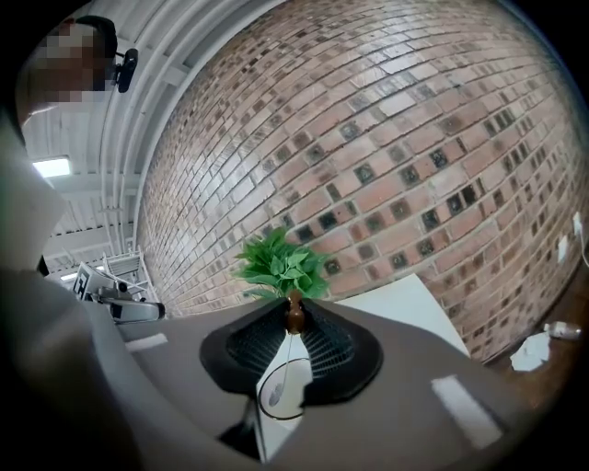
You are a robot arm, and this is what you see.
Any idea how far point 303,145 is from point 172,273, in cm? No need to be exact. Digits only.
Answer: 134
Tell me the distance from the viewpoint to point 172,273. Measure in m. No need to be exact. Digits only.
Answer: 0.93
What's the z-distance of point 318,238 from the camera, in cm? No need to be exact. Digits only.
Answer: 38
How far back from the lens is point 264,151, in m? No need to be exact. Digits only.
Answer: 0.41
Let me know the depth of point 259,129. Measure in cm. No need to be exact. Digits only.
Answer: 40
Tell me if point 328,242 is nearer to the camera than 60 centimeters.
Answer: Yes
